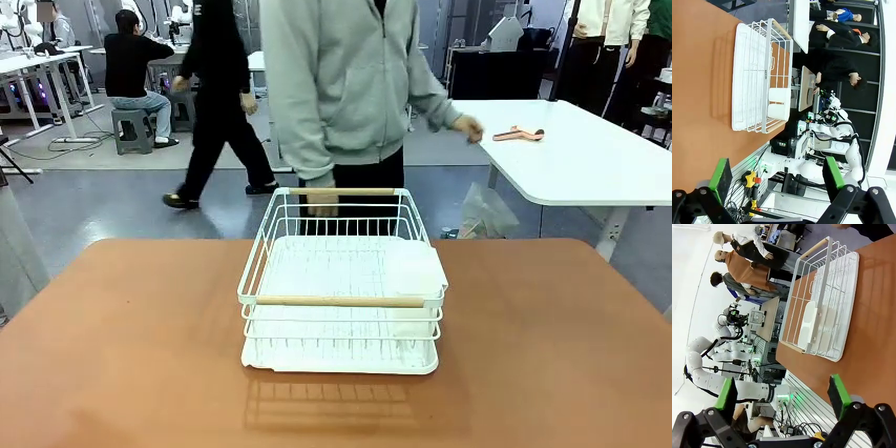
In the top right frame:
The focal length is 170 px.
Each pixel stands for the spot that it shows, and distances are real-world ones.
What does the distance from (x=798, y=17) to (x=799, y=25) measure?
0.234ft

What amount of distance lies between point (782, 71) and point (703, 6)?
0.762m

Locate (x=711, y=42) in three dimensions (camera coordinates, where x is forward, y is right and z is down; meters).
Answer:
(0.454, -0.219, -0.213)

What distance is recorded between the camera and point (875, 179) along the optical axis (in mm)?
4299

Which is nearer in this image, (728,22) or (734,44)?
(728,22)

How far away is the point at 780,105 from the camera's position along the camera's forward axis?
805 millimetres

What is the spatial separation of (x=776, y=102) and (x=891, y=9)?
5113 mm

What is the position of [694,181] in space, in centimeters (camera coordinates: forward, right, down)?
(43.8, -27.4, 21.5)

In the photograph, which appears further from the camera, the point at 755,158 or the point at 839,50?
the point at 839,50

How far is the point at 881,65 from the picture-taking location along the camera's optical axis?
4.186 m

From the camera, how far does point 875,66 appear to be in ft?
14.109

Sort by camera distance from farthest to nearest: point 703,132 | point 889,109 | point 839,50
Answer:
point 839,50 → point 889,109 → point 703,132

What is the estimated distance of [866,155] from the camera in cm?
476.6

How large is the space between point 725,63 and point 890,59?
189.60 inches

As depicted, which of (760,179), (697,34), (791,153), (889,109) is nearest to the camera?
(697,34)

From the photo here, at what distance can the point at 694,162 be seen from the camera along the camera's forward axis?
44.1 centimetres

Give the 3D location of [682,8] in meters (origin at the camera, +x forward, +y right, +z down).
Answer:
(0.315, -0.254, -0.267)

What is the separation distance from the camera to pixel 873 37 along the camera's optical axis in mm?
1878

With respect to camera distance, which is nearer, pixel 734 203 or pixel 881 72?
pixel 734 203

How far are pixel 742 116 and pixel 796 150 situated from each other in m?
1.676

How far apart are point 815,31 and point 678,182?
2126mm

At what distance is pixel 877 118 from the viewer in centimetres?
443.7

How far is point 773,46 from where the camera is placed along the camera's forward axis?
910 millimetres
